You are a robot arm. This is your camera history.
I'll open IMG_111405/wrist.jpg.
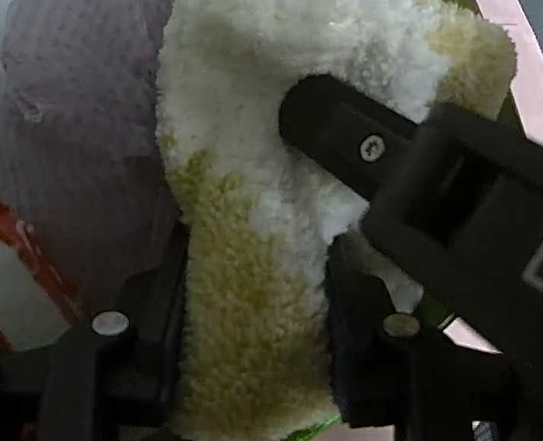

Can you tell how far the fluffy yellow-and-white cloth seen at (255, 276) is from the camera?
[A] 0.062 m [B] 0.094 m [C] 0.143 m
[B]
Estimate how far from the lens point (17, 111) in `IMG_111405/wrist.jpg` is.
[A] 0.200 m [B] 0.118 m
[B]
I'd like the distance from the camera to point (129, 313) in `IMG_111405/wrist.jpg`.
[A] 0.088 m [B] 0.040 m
[A]
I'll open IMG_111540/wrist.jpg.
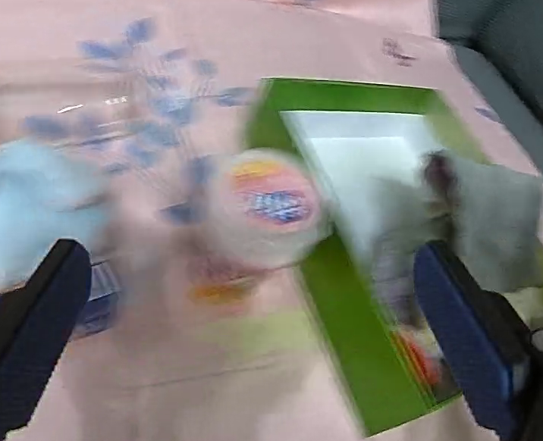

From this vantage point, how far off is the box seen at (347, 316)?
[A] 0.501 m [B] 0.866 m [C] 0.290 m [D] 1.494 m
[C]
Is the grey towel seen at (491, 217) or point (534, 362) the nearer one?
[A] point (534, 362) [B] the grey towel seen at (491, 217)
[A]
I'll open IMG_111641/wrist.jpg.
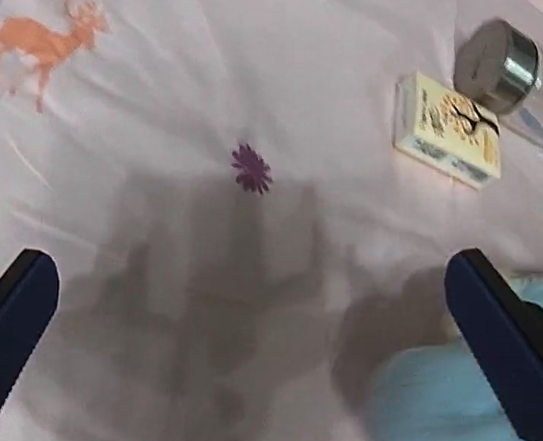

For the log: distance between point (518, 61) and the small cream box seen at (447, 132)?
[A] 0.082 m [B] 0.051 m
[A]
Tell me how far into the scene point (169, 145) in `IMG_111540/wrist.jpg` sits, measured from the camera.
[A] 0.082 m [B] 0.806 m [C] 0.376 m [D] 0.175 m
[C]
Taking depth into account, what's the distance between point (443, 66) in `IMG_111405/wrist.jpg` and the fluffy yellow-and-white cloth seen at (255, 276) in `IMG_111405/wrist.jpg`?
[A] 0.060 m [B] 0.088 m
[A]
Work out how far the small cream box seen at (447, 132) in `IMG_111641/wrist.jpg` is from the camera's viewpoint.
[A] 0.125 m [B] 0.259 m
[B]
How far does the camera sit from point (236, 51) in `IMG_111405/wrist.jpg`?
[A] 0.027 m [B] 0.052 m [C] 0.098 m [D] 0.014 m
[C]
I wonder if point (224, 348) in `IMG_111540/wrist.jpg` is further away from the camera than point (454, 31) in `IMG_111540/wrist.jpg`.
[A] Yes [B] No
[B]
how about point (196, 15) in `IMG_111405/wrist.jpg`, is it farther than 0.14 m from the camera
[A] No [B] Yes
[A]
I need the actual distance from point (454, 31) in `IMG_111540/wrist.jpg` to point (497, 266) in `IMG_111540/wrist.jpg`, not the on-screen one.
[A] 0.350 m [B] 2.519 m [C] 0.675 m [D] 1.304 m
[C]
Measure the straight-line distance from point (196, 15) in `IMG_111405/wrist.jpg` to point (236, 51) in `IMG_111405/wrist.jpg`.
0.013 m
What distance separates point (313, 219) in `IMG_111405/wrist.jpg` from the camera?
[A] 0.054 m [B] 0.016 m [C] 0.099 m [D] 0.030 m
[C]
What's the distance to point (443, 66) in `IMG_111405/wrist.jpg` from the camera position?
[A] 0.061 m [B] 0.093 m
[B]
